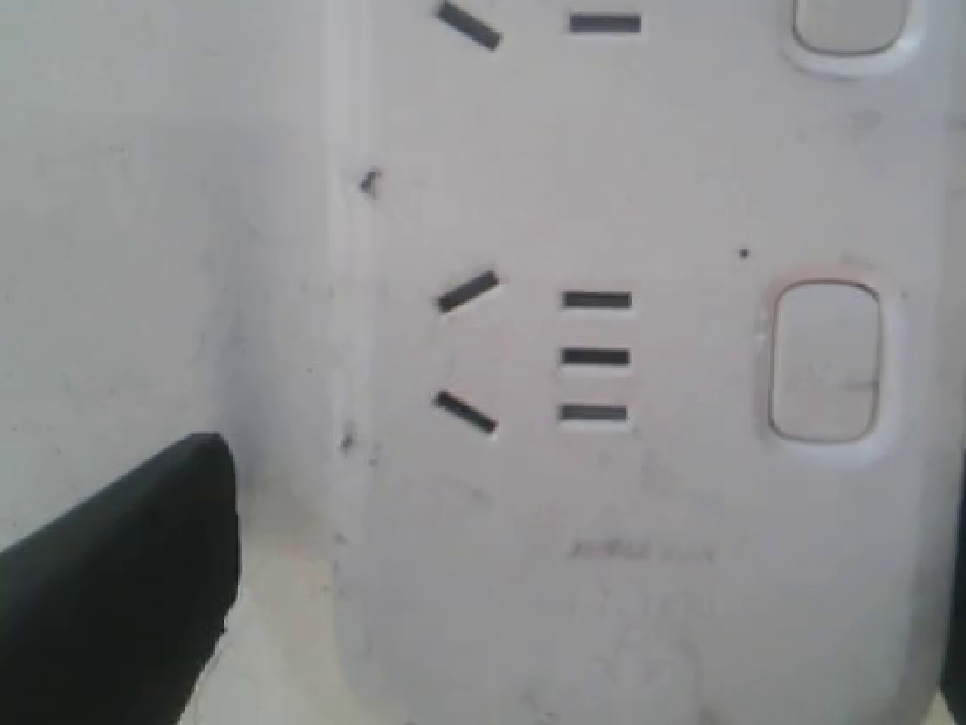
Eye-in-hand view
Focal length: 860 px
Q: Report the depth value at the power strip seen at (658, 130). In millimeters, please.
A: 87 millimeters
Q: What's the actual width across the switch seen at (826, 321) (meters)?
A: 0.011 meters
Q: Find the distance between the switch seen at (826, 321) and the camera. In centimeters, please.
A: 8.8 centimeters
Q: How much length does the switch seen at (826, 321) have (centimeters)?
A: 1.7 centimeters
